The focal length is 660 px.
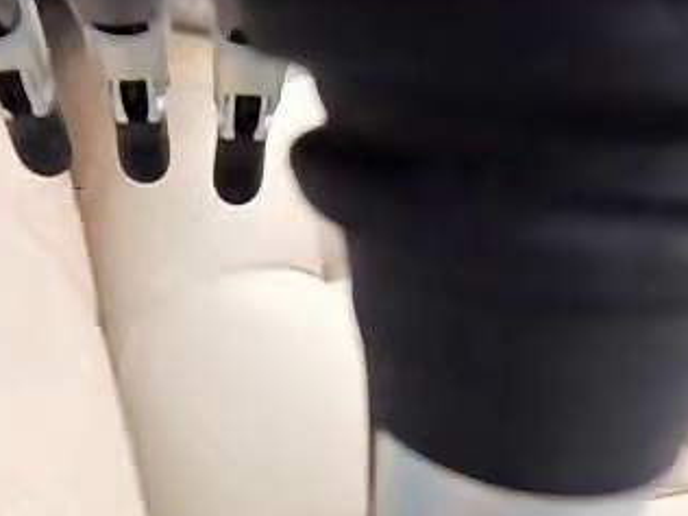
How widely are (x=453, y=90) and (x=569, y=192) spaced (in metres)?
0.011

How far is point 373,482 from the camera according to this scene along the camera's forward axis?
0.072 meters

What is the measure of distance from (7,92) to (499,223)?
138mm

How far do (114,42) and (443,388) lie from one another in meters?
0.127

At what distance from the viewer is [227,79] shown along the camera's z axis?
0.543 feet

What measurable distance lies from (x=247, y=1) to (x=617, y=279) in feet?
0.130

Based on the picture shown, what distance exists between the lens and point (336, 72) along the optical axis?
0.185 ft

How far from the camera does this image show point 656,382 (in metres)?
0.059

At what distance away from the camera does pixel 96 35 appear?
152 millimetres

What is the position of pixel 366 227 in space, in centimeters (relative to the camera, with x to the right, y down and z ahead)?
(0.2, -0.3, 5.8)

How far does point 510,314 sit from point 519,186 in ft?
0.033

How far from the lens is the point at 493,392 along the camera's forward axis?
5.8 cm

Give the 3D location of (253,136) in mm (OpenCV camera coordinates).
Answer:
(-27, -35, 193)

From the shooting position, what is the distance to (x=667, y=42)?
48 millimetres

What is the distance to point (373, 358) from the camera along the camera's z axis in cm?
6.6

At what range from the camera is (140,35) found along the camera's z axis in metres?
0.152

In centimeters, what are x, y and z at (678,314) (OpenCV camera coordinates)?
(2.5, 0.5, 5.6)
